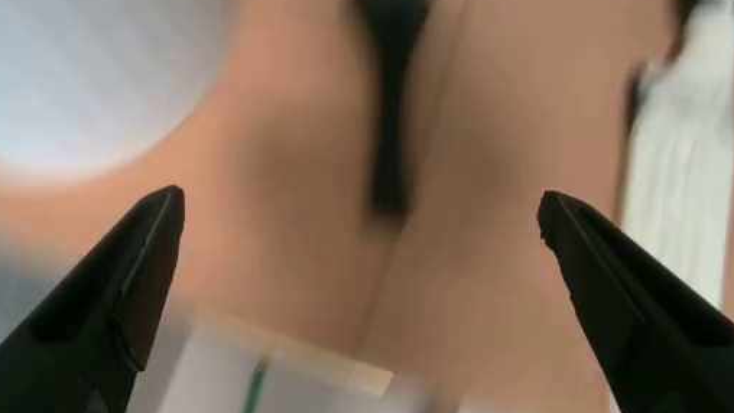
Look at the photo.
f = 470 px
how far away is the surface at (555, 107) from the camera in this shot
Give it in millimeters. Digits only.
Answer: 242
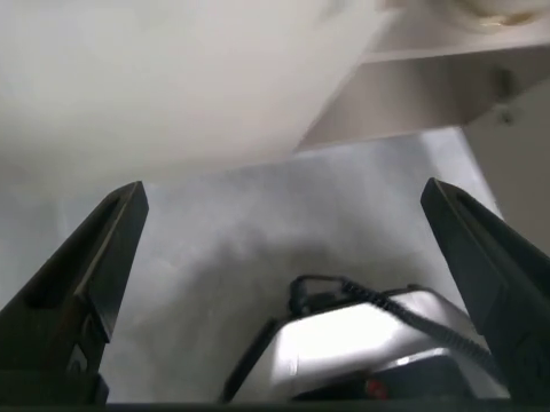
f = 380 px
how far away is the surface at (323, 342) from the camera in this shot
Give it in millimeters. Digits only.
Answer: 514
